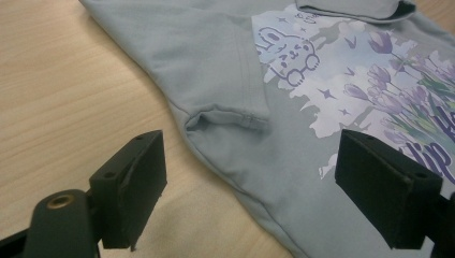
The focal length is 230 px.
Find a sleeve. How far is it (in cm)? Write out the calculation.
Pixel: (371, 11)
Edge pixels: (303, 11), (414, 11)
Span in the image = 414 - 303 = 111 px
Physical span: about 12.7 cm
Depth = focal length * physical span / span in the image = 230 * 12.7 / 111 = 26.3 cm
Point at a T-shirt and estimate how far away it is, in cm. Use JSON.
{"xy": [277, 72], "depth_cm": 19.8}
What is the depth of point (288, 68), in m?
0.204
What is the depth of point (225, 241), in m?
0.127
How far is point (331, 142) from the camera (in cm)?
17.2
